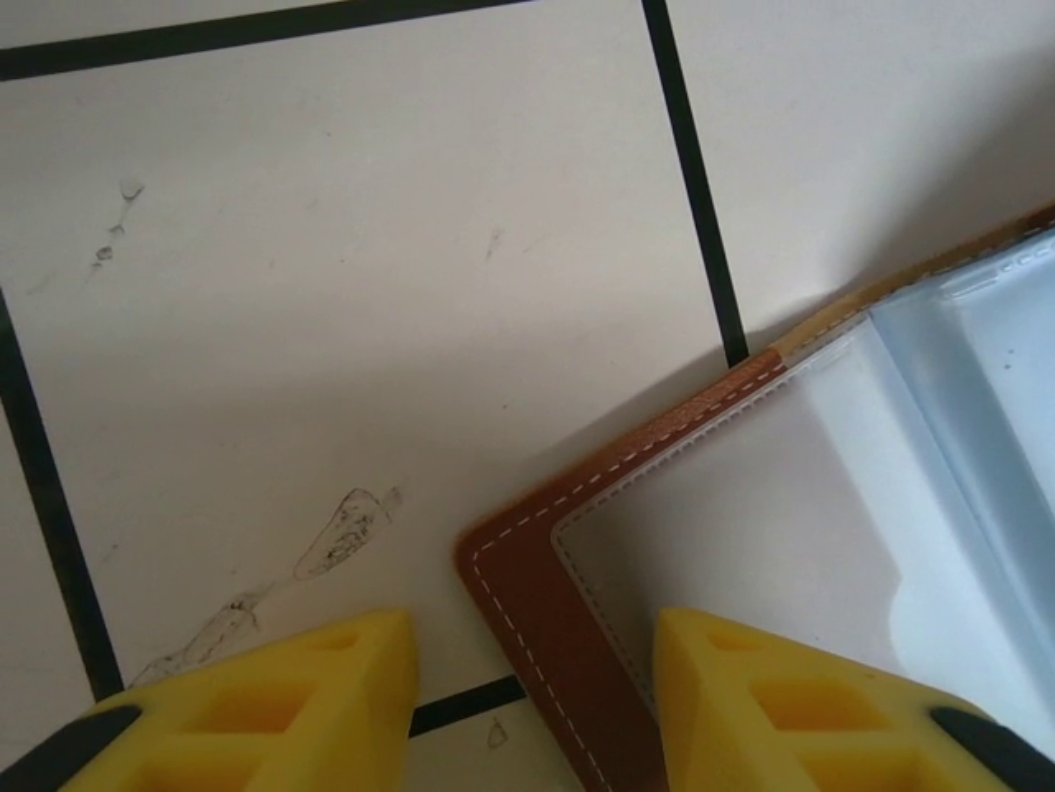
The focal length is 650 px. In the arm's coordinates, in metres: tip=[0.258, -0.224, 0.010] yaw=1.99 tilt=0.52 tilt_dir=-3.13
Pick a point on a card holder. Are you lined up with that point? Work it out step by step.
Card holder: at (525, 603)
Going straight down, the gripper lands at: (530, 632)
Offset right in the image ≈ 0.000 m
Offset up in the image ≈ 0.004 m
Image right, in the arm's axes = (cos(yaw), sin(yaw)) = (cos(1.99), sin(1.99)) = (-0.407, 0.913)
Image up, in the arm's axes = (-sin(yaw), cos(yaw)) = (-0.913, -0.407)
Move = offset right · image right + offset up · image up = 0.000 · (-0.407, 0.913) + 0.004 · (-0.913, -0.407) = (-0.004, -0.002) m
New position = tip + move = (0.258, -0.224) + (-0.004, -0.002) = (0.254, -0.226) m
Distance to move = √((-0.004)² + (-0.002)²) = 0.004 m
Lined up (within 0.02 m)? 0.004 < 0.02, so yes
